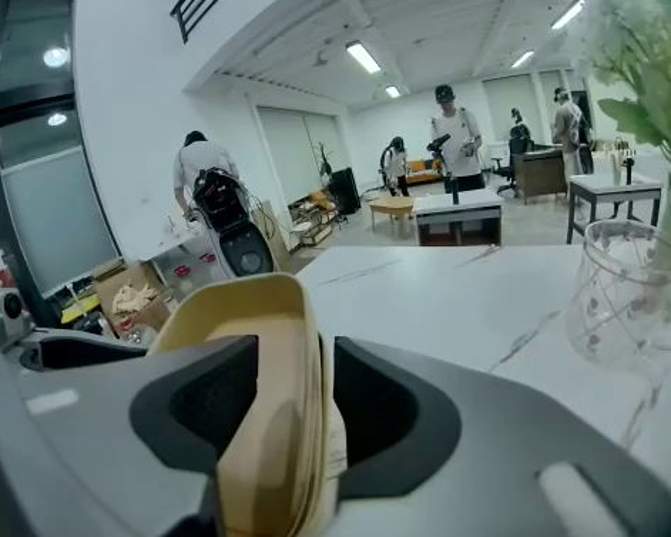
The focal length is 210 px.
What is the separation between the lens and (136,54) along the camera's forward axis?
3.182 feet

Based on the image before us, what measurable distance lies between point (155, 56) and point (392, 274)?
324.2 centimetres

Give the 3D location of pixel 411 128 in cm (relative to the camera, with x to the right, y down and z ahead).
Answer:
(199.6, -333.7, 461.8)

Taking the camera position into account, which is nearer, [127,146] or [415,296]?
[415,296]

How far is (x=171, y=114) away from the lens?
5.087 feet

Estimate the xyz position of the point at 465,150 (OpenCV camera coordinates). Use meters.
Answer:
(1.181, -0.975, 1.624)

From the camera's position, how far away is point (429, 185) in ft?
17.513

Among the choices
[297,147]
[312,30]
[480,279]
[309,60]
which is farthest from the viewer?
[297,147]

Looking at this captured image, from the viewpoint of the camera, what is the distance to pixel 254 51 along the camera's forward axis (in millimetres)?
1717

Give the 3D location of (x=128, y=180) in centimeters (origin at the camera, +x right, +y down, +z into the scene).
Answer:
(-188.3, -75.5, 131.4)

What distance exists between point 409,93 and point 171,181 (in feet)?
18.264

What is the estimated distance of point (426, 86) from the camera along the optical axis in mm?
4103

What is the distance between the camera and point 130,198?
1.352 m

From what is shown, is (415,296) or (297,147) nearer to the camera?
(415,296)

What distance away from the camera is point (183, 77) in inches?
58.63

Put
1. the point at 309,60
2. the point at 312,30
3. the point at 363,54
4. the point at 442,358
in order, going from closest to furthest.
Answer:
the point at 442,358 < the point at 312,30 < the point at 363,54 < the point at 309,60

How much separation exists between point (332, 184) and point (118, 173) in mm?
4162

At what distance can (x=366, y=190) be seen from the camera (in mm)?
5681

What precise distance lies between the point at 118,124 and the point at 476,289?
269.1 centimetres

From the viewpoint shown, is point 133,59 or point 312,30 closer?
point 133,59

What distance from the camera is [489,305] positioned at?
222 millimetres

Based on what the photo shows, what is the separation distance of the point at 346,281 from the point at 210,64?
2.668 metres

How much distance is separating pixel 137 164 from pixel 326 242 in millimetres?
2839
